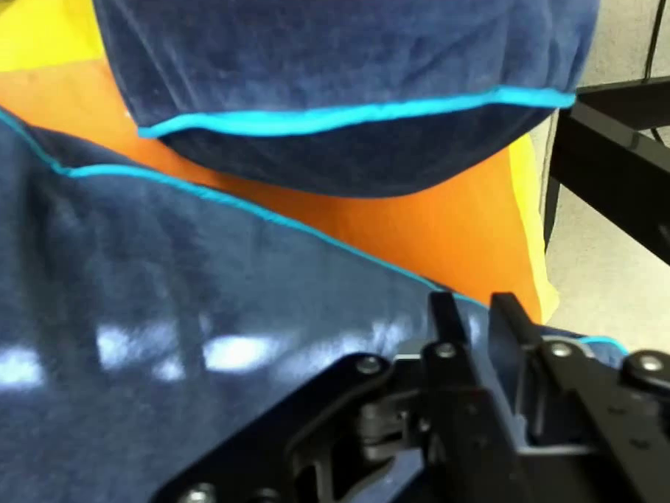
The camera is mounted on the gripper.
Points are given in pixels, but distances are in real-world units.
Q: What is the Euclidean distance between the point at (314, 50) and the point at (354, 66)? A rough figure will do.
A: roughly 10mm
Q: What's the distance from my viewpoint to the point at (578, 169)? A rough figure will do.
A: roughly 699mm
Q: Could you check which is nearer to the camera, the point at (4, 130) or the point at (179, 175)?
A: the point at (4, 130)
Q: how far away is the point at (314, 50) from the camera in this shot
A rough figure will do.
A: roughly 131mm
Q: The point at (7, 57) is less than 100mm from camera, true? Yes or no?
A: no
